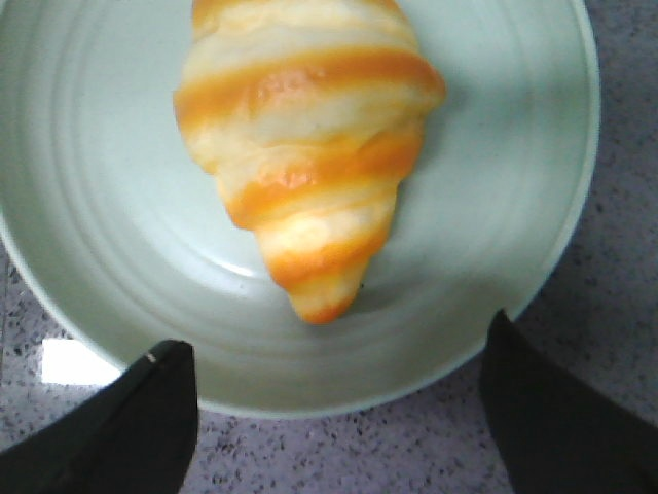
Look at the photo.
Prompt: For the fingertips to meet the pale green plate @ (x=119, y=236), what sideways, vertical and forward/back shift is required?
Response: The move is 0.073 metres to the left, 0.010 metres up and 0.065 metres forward.

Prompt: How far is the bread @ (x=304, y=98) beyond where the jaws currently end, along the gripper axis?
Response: About 0.037 metres, forward only.

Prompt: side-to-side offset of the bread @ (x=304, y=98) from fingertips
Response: Roughly 0.007 metres to the left for the bread @ (x=304, y=98).

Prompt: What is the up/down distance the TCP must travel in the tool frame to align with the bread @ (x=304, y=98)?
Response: Looks like 0.058 metres up.

